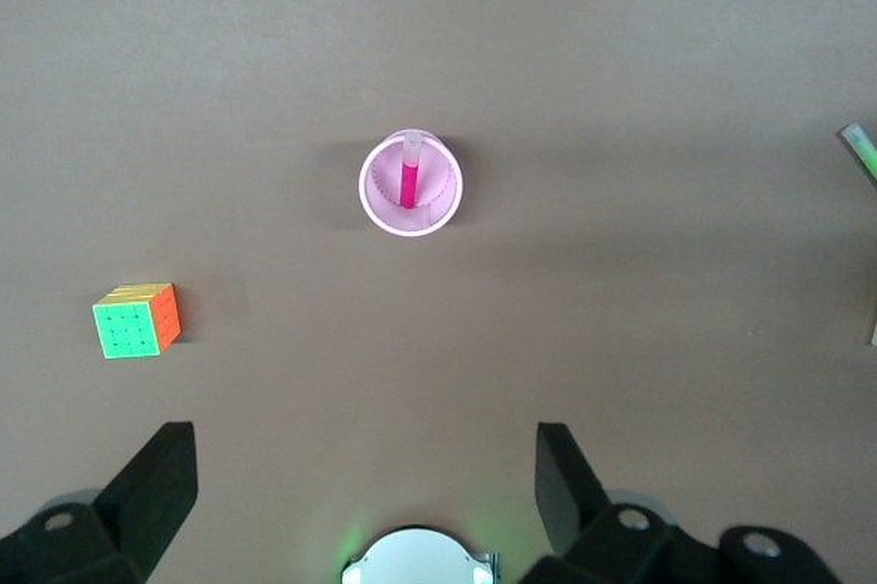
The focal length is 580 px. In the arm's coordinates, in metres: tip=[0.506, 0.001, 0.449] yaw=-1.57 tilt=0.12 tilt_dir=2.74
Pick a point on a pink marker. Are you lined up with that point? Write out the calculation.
Pink marker: at (408, 185)
Spot straight below the gripper: (410, 227)
Gap right in the image ≈ -0.003 m
Gap up in the image ≈ 0.034 m
Image right, in the arm's axes = (cos(yaw), sin(yaw)) = (cos(-1.57), sin(-1.57)) = (0.001, -1.000)
Image up, in the arm's axes = (-sin(yaw), cos(yaw)) = (1.000, 0.001)
Move = gap right · image right + gap up · image up = -0.003 · (0.001, -1.000) + 0.034 · (1.000, 0.001) = (0.034, 0.003) m
Target = tip + move = (0.506, 0.001) + (0.034, 0.003) = (0.540, 0.004) m
Length of the move = √(0.034² + 0.003²) = 0.034 m
Lined up (within 0.02 m)? 0.034 ≥ 0.02, so no
